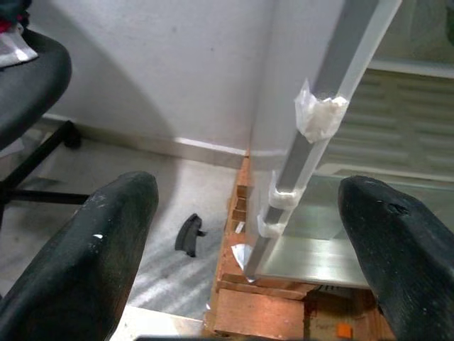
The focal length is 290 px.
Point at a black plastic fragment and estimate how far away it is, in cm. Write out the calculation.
Pixel: (188, 236)
Edges: (184, 251), (199, 217)
Size in pixels = √((199 − 184)² + (251 − 217)²) = 37 px
Actual size ≈ 10.8 cm
Depth = focal length × actual size ÷ size in pixels = 290 × 10.8 ÷ 37 = 84.6 cm
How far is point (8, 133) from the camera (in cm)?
47.1
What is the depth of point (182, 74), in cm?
74.8
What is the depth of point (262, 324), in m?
0.655
